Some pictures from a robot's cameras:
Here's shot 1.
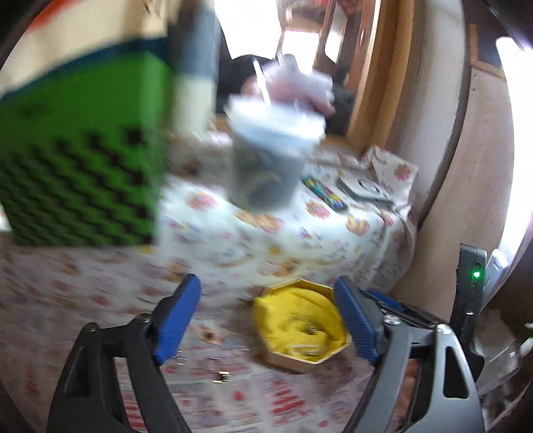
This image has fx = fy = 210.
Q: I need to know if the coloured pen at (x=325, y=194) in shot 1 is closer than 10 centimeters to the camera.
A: no
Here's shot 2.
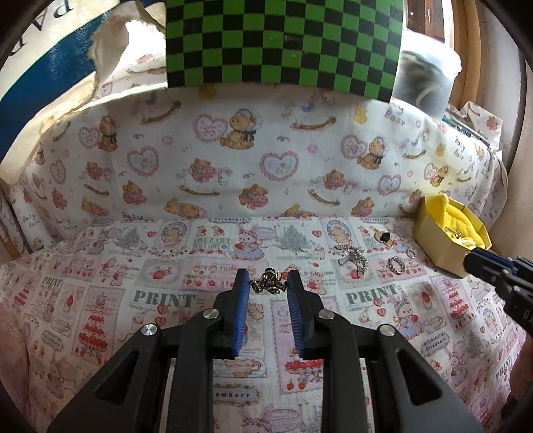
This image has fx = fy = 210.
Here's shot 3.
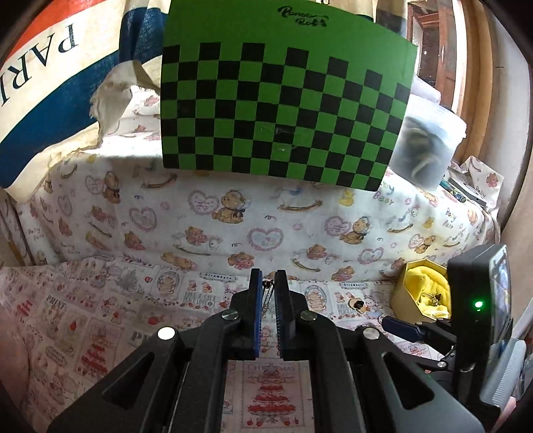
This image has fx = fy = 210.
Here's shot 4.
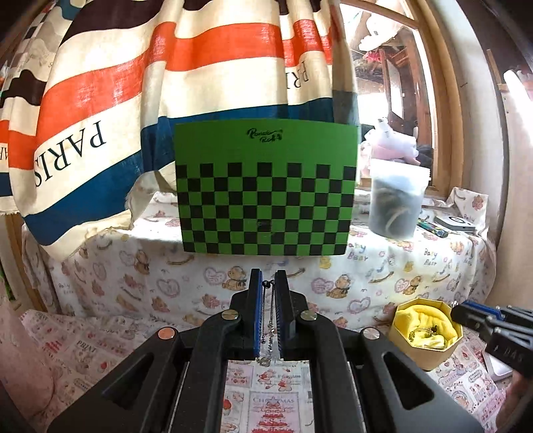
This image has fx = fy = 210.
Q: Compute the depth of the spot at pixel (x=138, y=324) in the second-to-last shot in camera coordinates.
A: Approximately 16 centimeters.
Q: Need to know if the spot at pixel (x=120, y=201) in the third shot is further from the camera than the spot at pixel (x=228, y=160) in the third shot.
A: yes
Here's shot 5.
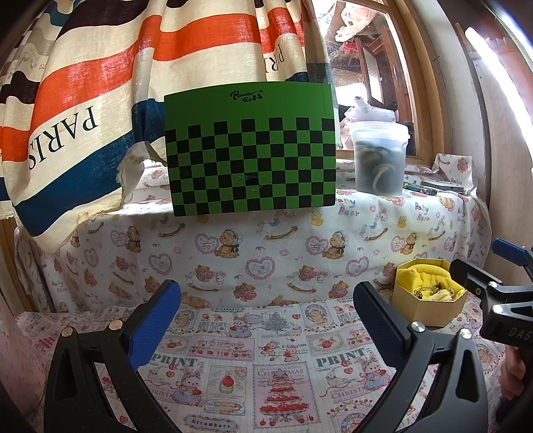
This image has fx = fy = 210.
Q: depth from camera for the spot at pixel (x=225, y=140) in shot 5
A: 18 centimeters.
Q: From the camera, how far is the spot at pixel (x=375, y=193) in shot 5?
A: 25 centimeters.
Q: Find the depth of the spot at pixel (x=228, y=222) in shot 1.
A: 19 centimeters, roughly.
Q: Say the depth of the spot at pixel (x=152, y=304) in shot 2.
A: Roughly 13 centimeters from the viewpoint.
